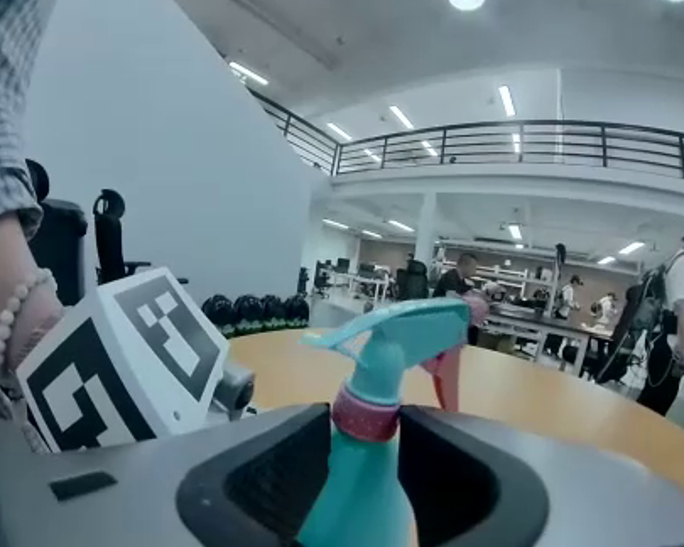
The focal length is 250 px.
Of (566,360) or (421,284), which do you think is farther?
(421,284)

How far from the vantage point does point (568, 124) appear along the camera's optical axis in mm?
2793

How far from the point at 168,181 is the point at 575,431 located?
9.155 ft

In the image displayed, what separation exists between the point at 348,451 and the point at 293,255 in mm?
3458

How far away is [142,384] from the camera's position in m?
0.07

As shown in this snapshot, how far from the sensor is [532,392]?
1.429ft

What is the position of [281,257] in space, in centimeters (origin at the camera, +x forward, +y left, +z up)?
(330.2, 79.5, 21.2)

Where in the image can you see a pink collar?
(367,412)

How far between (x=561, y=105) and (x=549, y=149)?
76.6 centimetres

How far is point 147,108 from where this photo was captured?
5.463ft

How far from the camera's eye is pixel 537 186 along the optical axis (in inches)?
119.19

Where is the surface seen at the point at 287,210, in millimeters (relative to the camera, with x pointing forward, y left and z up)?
(3277, 709, 829)

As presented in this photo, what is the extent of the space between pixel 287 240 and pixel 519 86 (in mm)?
4203

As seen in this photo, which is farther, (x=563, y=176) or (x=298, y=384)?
(x=563, y=176)

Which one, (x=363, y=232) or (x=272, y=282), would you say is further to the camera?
(x=363, y=232)

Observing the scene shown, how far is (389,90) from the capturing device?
3.67 meters

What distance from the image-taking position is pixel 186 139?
79.97 inches

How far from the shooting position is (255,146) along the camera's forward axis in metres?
2.69
